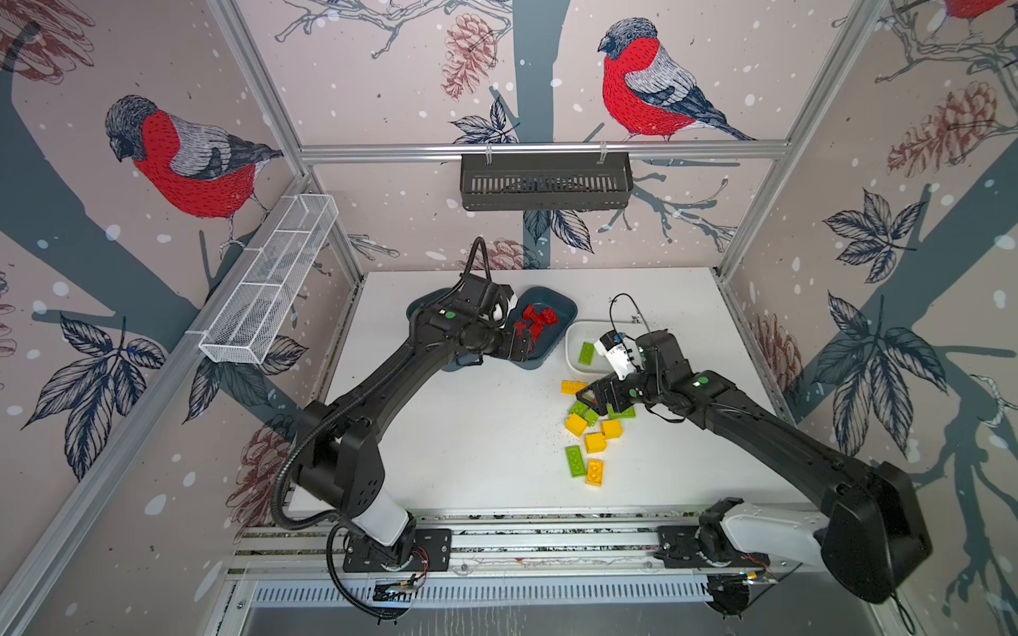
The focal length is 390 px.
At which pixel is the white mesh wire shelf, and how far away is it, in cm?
(269, 276), 81.0 cm
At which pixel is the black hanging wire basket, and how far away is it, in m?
(489, 182), 0.974 m
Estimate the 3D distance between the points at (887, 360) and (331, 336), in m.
1.32
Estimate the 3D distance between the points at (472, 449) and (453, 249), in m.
0.63
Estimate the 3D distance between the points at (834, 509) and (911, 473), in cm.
42.0
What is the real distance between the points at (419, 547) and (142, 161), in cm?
80.5
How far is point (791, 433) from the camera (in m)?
0.50
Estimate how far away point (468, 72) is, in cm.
86.5
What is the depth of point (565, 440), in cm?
88.8
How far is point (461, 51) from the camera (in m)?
0.83
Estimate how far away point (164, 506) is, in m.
0.61
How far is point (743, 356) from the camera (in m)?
1.05
